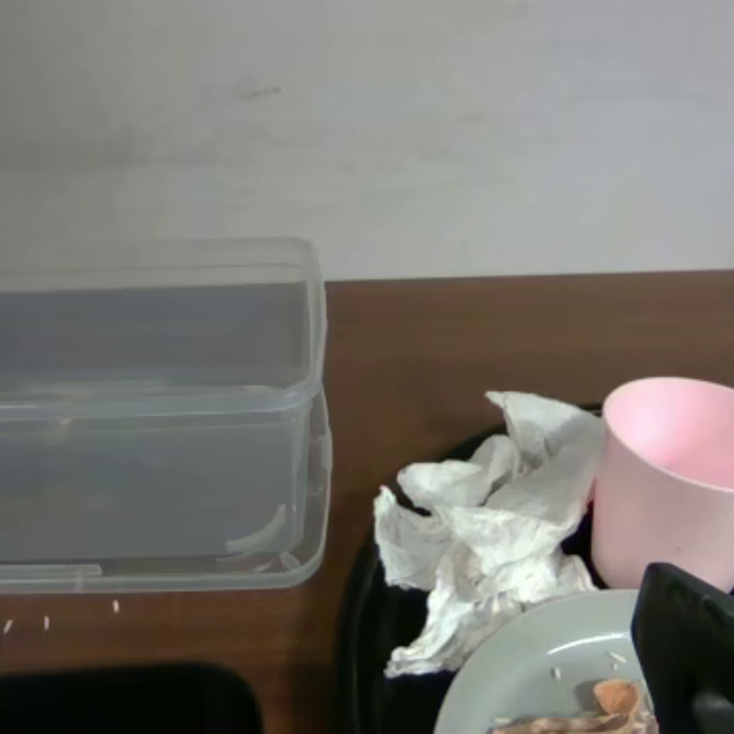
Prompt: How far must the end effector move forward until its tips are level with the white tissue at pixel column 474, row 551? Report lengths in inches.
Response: 5.9 in forward.

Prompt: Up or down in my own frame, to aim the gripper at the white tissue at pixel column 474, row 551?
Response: Go down.

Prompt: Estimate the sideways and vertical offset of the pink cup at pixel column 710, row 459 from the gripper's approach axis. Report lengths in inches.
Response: Go 7.0 in right and 3.8 in down.

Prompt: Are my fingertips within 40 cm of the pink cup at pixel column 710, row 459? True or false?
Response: true

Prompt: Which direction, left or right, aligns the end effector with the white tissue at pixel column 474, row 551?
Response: The answer is right.

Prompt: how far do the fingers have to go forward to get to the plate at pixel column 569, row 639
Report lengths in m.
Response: That'd be 0.122 m.

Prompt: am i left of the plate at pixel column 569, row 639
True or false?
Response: true

